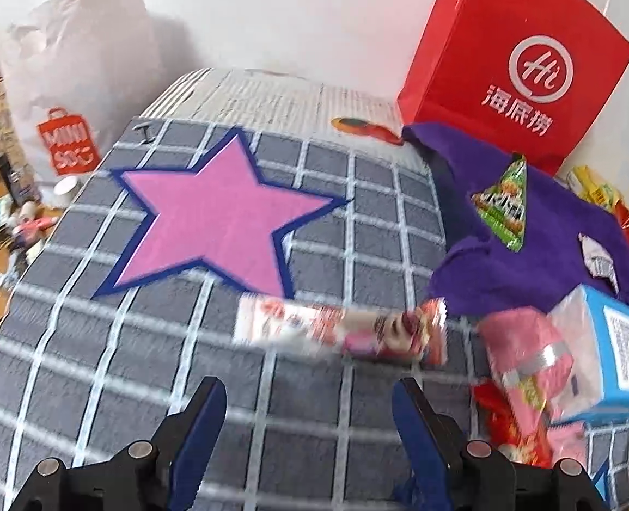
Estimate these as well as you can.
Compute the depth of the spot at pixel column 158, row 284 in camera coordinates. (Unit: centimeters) 17.8 cm.
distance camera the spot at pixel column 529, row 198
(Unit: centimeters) 33.8 cm.
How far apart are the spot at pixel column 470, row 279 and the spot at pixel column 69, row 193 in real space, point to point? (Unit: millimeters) 451 mm.
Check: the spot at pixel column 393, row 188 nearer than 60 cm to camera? Yes.
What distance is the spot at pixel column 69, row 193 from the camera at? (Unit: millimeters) 344 mm.
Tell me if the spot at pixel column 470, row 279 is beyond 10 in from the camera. No.
